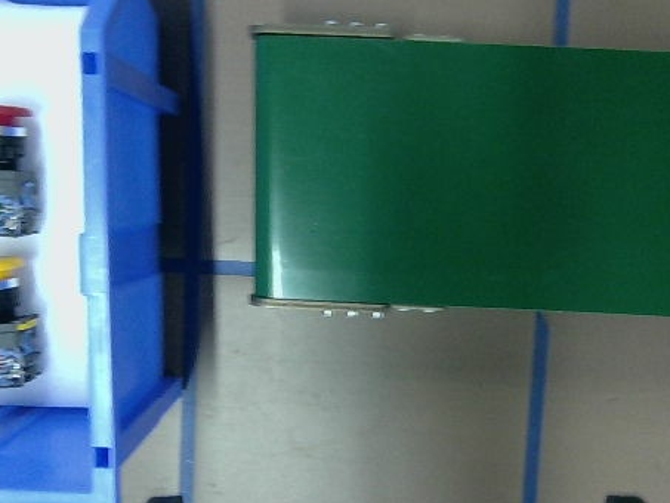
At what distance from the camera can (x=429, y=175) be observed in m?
0.395

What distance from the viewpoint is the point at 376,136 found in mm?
394

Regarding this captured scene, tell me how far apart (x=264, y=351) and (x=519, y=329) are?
176 millimetres

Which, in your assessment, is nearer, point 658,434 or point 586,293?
point 586,293

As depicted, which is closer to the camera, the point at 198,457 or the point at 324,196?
the point at 324,196

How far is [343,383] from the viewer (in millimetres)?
473

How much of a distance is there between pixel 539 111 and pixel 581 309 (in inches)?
4.60

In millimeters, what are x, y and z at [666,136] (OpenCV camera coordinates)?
(189, -65, 389)

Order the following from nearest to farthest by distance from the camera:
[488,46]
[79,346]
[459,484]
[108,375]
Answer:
[108,375], [488,46], [79,346], [459,484]

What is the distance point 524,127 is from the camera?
0.391 m

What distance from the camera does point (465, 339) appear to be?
468mm

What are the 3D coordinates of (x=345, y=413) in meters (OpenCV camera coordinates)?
(0.007, 0.113, 0.475)

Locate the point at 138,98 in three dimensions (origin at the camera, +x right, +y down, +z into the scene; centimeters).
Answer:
(-10.7, -8.3, 37.6)

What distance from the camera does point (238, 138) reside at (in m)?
0.462

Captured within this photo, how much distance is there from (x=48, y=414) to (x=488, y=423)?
0.966 feet

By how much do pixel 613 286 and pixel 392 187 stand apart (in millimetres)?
140

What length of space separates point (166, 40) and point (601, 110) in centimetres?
27.8

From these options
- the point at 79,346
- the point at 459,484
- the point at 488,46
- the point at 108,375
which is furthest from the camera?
the point at 459,484

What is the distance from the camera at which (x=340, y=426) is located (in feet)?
1.559

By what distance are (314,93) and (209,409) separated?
0.230m

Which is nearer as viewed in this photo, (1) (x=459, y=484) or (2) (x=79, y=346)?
(2) (x=79, y=346)

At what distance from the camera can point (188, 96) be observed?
461mm

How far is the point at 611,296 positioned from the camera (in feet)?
1.294
